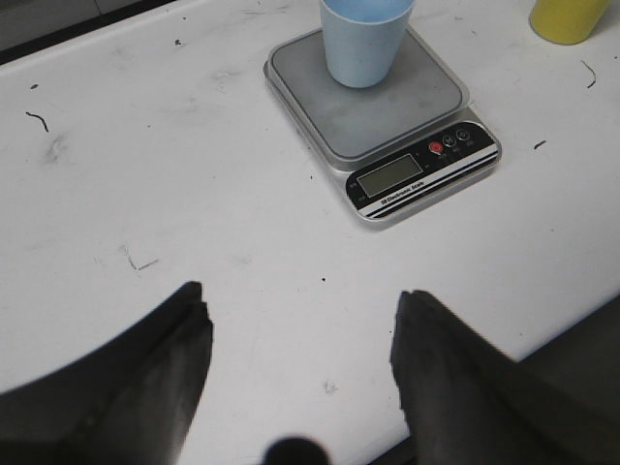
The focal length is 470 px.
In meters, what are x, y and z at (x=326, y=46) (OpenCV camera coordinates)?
(0.013, -0.137, 0.399)

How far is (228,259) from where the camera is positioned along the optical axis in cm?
39.0

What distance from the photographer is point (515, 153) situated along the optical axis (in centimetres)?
43.8

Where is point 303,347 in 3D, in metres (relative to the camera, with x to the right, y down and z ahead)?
(-0.005, 0.102, 0.358)

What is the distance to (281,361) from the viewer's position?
35.3 cm

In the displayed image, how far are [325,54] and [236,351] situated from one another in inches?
10.18

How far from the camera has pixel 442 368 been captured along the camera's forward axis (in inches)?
3.69

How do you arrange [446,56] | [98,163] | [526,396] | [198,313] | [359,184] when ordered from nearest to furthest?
[526,396] → [198,313] → [359,184] → [98,163] → [446,56]

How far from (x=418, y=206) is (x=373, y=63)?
12.5cm

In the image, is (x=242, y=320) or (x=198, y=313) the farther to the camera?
(x=242, y=320)

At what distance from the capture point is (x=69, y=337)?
1.185ft

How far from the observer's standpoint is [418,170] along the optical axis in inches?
15.94

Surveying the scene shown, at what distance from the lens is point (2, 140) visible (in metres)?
0.44

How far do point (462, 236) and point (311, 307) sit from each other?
14.0cm

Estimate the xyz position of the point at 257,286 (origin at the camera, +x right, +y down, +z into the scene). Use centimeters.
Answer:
(-4.3, 6.0, 38.0)

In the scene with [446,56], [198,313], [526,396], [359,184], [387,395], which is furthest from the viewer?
[446,56]

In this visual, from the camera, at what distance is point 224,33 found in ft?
1.67

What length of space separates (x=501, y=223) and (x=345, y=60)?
189 mm

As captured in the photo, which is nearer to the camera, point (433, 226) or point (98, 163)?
point (433, 226)

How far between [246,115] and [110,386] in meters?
0.41

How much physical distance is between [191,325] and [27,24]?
50.2cm

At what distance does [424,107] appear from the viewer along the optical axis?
41.7 centimetres

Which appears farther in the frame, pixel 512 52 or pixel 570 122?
pixel 512 52
